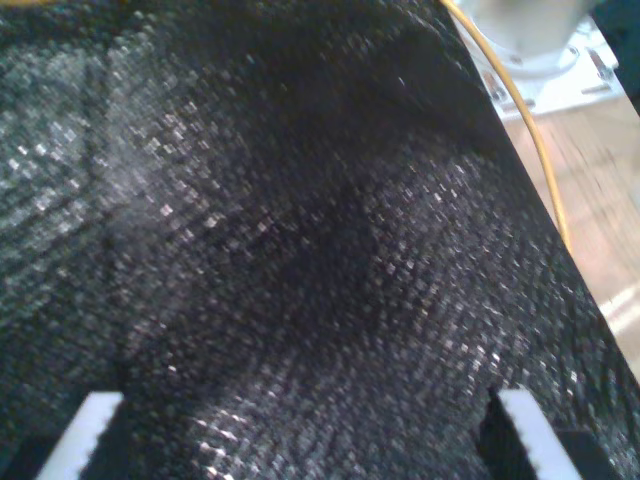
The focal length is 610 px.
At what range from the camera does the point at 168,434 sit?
303 mm

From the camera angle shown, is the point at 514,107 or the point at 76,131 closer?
the point at 76,131

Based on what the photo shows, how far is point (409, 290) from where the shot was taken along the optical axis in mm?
350

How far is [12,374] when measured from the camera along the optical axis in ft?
0.998

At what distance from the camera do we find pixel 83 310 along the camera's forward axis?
0.322 meters

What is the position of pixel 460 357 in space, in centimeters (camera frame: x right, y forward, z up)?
(7.7, 33.7, -6.2)

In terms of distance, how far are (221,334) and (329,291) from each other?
0.064 m

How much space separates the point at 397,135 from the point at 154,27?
17.3 cm

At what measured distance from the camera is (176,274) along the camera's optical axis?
1.102ft

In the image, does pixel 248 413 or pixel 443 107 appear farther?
pixel 443 107

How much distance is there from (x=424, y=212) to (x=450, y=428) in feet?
0.417

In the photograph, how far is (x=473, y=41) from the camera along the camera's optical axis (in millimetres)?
522

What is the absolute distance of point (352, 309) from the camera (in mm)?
341

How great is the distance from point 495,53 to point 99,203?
0.345m

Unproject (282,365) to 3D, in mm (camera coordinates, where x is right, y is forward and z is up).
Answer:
(-21, 324, -64)

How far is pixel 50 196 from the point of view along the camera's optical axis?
0.347m

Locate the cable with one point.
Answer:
(541,154)

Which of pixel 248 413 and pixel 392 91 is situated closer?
pixel 248 413
